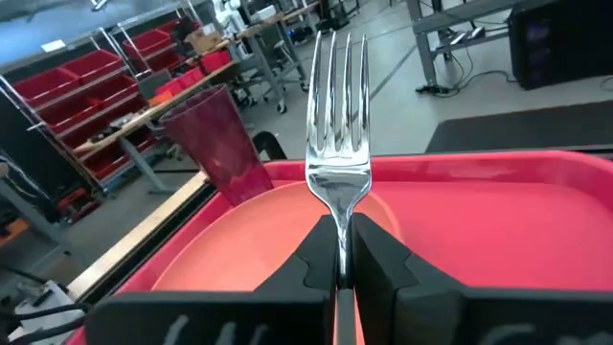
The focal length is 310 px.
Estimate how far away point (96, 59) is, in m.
3.435
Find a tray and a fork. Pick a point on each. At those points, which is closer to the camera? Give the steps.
Tray: at (520, 236), depth ~ 22.3 cm
Fork: at (337, 167), depth ~ 10.8 cm
Comparison: 10.8 < 22.3
Closer: fork
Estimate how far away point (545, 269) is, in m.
0.196
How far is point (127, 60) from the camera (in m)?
3.634
